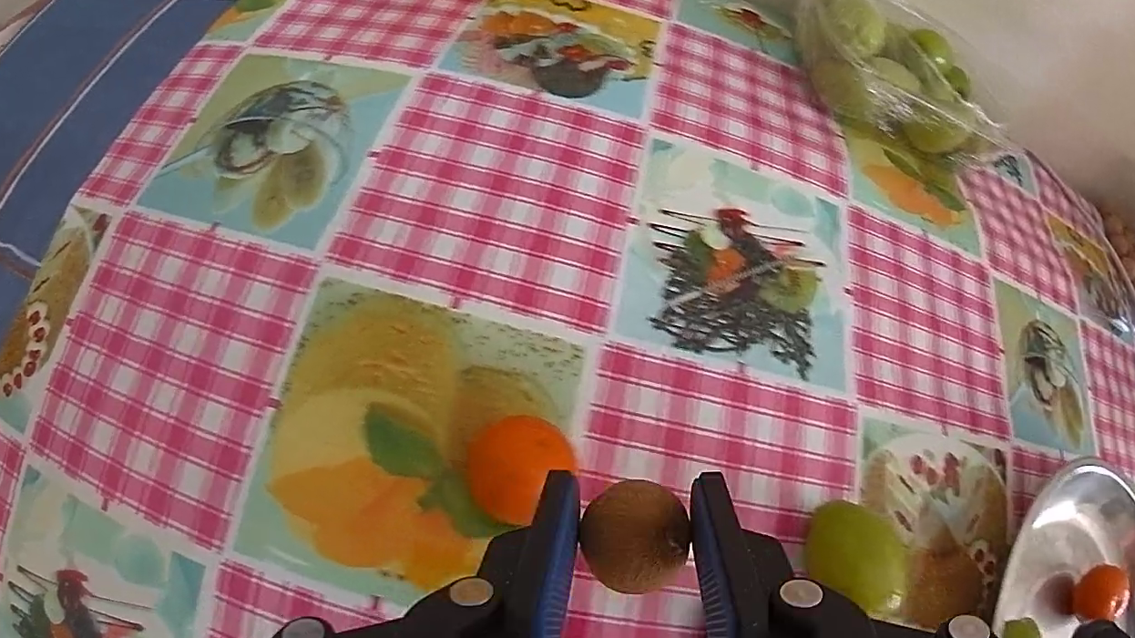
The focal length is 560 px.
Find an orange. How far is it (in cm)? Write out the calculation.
Pixel: (509, 456)
Edge pixels: (479, 506), (551, 423)
Size in pixels = sqrt((551 - 479)**2 + (506 - 423)**2) = 110 px
True size ~ 3.5 cm
Distance = focal length * true size / size in pixels = 560 * 3.5 / 110 = 17.8 cm
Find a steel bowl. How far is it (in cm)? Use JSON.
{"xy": [1086, 518], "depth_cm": 25.8}
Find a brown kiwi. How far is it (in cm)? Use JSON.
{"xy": [636, 526], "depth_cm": 10.9}
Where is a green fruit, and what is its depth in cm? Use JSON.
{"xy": [853, 547], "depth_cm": 18.6}
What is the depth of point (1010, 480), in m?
0.26
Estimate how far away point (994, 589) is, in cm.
22.6
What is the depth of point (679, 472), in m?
0.21
